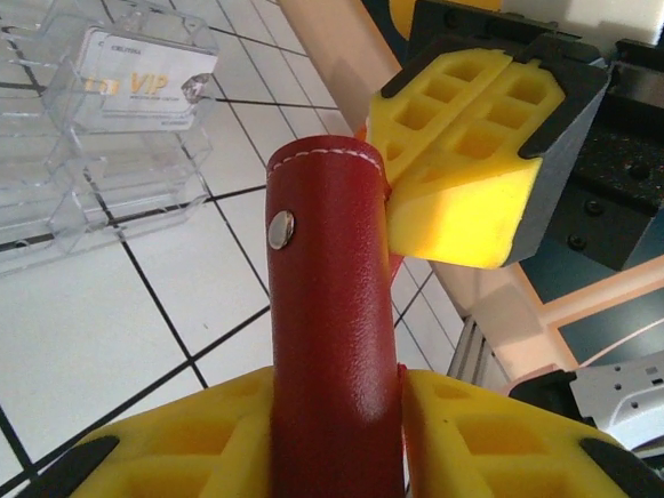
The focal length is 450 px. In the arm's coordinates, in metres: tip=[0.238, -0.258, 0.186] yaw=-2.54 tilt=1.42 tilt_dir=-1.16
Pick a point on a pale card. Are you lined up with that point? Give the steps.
Pale card: at (136, 77)
Going straight down, the gripper lands: below the image
Error right in the image ≈ -0.065 m
Error up in the image ≈ 0.189 m
Image right, in the arm's axes = (cos(yaw), sin(yaw)) = (cos(-2.54), sin(-2.54)) = (-0.824, -0.566)
Image up, in the arm's axes = (-sin(yaw), cos(yaw)) = (0.566, -0.824)
Move = error right × image right + error up × image up = -0.065 × (-0.824, -0.566) + 0.189 × (0.566, -0.824) = (0.161, -0.119) m
Target = tip + move = (0.238, -0.258) + (0.161, -0.119) = (0.399, -0.377) m
Distance to move = √(0.161² + (-0.119)²) = 0.200 m
Lined up (within 0.02 m)? 0.200 ≥ 0.02, so no
